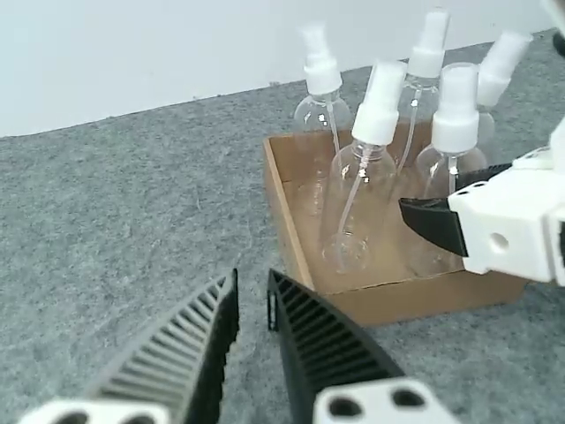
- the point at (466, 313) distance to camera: 250 mm
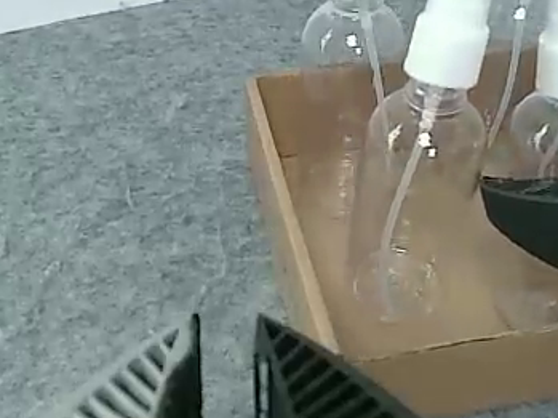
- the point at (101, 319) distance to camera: 262 mm
